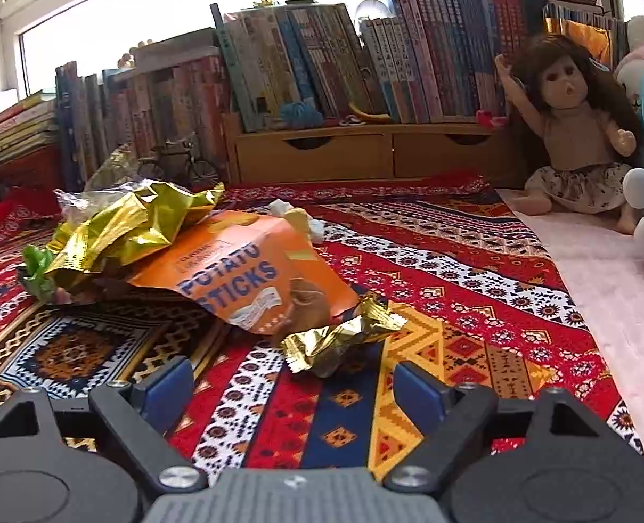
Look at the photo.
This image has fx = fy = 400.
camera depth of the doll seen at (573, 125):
403 millimetres
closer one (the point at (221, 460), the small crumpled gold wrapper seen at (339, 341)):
the point at (221, 460)
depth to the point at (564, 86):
380 millimetres
